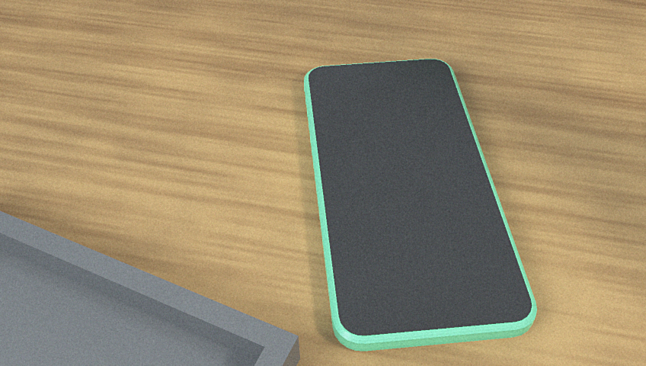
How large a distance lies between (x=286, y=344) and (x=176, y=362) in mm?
38

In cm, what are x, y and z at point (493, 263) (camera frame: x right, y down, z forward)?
(5.9, 2.8, 23.4)

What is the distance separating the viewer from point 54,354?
21.8 cm

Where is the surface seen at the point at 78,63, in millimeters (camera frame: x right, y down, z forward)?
(-118, -58, 323)

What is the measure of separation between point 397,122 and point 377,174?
3.1 cm

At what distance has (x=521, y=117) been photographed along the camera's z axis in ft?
0.969

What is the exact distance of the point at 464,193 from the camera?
25.5cm

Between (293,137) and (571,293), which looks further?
(293,137)

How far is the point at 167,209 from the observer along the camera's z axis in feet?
0.860

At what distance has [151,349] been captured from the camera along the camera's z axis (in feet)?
0.718

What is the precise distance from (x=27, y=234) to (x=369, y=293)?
0.399 ft

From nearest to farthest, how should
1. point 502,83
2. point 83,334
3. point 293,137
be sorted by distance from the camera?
point 83,334
point 293,137
point 502,83

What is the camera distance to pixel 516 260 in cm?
23.5

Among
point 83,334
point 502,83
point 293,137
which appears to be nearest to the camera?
point 83,334

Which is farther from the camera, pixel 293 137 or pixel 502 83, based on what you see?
pixel 502 83

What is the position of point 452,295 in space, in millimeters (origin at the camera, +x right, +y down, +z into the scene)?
(43, 38, 225)

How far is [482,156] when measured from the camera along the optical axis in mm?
269

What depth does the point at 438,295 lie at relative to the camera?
225 millimetres

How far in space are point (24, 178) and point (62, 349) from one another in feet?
0.283

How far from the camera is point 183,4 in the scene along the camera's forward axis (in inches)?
14.00

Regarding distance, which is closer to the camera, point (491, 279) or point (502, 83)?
point (491, 279)

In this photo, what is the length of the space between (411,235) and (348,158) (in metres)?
0.045

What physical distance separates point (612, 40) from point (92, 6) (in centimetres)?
26.8
